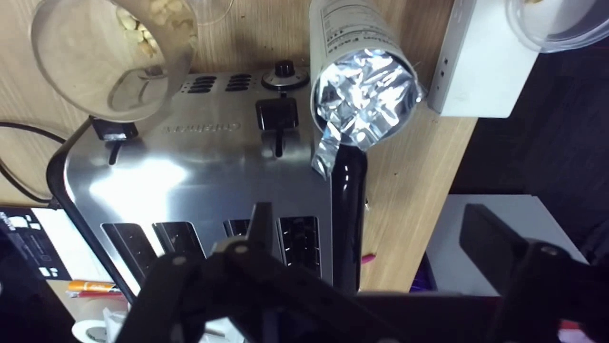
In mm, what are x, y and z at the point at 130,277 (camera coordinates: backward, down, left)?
(-372, 111, 185)

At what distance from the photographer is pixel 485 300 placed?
0.10m

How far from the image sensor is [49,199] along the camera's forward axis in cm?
54.3

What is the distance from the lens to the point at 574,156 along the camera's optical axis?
1449 mm

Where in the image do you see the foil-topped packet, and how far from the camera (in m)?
[364,95], 0.214 m

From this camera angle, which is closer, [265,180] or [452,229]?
[265,180]

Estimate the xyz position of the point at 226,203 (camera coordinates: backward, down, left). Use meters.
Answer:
(-0.293, 0.025, 0.065)

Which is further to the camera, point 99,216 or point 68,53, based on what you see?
point 99,216

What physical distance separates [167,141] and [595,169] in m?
1.81

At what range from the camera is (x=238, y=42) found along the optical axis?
1.304 feet

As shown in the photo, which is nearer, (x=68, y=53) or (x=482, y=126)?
(x=68, y=53)

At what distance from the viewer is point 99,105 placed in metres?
0.22

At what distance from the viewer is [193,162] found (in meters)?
0.29

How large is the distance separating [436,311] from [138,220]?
28.4cm

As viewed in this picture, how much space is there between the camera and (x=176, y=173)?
0.937ft

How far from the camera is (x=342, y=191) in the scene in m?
0.30

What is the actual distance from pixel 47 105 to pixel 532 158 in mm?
1632

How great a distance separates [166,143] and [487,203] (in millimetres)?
1552
